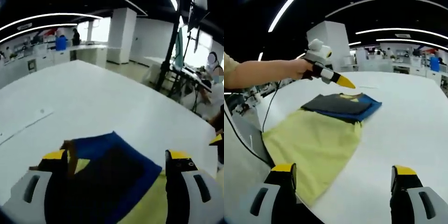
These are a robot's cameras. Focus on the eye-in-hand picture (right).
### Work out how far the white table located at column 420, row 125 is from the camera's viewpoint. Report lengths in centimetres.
Approx. 19.4 centimetres

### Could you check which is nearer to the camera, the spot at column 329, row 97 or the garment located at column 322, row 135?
The garment located at column 322, row 135

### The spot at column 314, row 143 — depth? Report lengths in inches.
Approx. 9.3 inches

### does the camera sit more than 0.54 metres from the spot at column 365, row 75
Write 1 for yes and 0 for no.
1

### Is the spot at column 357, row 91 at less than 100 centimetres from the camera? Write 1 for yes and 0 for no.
1

